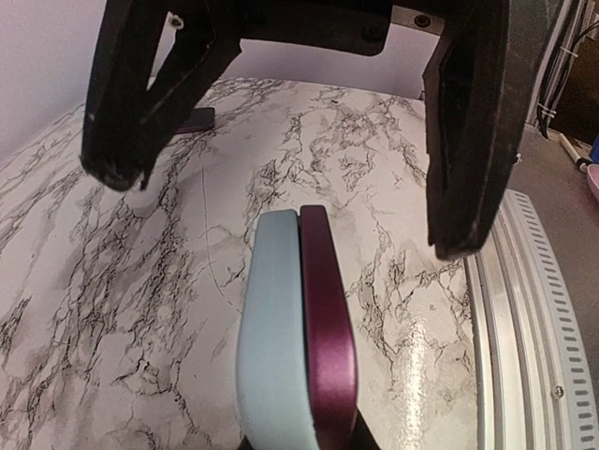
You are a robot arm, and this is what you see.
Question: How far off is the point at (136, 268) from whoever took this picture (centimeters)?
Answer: I'd estimate 24.7 centimeters.

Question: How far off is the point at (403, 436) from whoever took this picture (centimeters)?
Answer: I'd estimate 16.5 centimeters.

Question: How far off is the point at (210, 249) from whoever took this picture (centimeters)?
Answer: I'd estimate 26.8 centimeters.

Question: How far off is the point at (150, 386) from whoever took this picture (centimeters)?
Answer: I'd estimate 17.9 centimeters.

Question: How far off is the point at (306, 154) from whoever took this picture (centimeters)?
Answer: I'd estimate 38.3 centimeters.

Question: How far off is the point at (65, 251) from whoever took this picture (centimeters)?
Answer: I'd estimate 25.3 centimeters.

